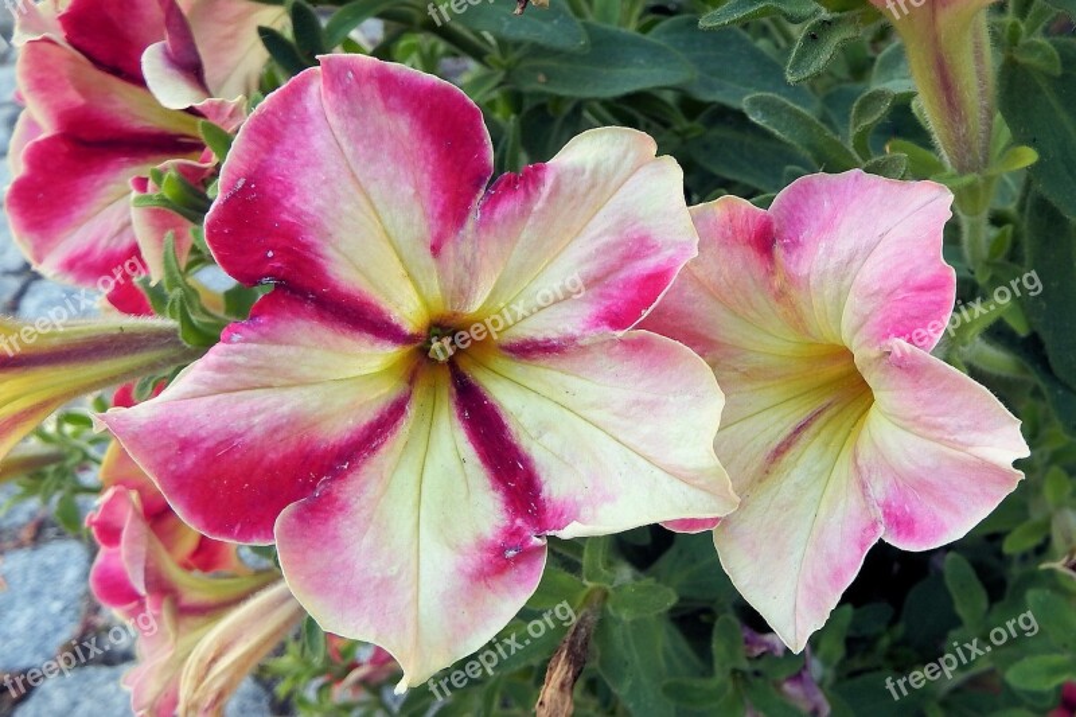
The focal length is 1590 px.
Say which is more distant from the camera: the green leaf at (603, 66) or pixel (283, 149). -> The green leaf at (603, 66).
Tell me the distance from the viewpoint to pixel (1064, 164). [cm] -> Approximately 24 cm.
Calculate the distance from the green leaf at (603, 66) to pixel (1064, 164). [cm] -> Approximately 8 cm.
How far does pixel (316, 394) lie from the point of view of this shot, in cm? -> Approximately 19 cm.
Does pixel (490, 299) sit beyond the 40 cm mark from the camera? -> No.
